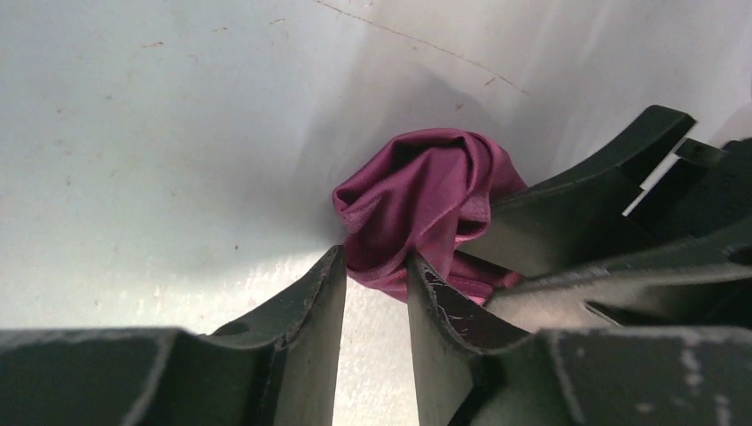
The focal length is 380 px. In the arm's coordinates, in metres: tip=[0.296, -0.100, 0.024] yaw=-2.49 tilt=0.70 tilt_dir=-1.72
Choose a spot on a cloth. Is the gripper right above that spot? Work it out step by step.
Cloth: pixel (413, 201)
Spot straight below the gripper: (367, 254)
Error right in the image ≈ 0.018 m
Error up in the image ≈ 0.020 m
Image right, in the arm's axes = (cos(yaw), sin(yaw)) = (cos(-2.49), sin(-2.49)) = (-0.795, -0.606)
Image up, in the arm's axes = (-sin(yaw), cos(yaw)) = (0.606, -0.795)
Move = error right × image right + error up × image up = 0.018 × (-0.795, -0.606) + 0.020 × (0.606, -0.795) = (-0.002, -0.027) m
New position = tip + move = (0.296, -0.100) + (-0.002, -0.027) = (0.294, -0.127) m
Distance to move = √((-0.002)² + (-0.027)²) = 0.027 m
Lined up (within 0.02 m)? 0.027 ≥ 0.02, so no
